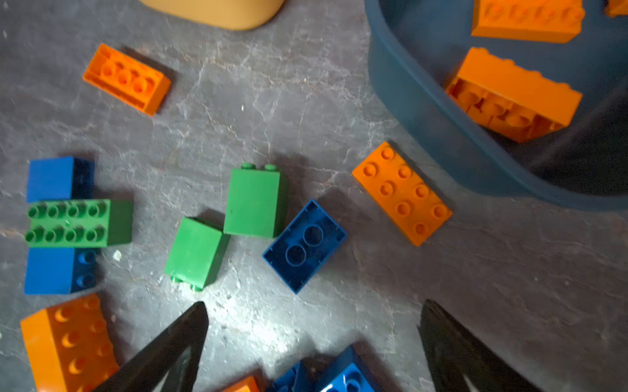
Operator: Where would the orange brick at column 413, row 206 land, bottom or top, once the image is given a quarter-turn counterclockwise?
1) bottom 2) top
Robot: 2)
Operator: Someone meant to say 'the left one' of the orange brick at column 413, row 206 and the blue brick at column 312, row 236, as the camera sees them, but said 'the right one' by mistake. Which did they intend, the orange brick at column 413, row 206 or the blue brick at column 312, row 236?
1) the orange brick 2) the blue brick
Robot: 2)
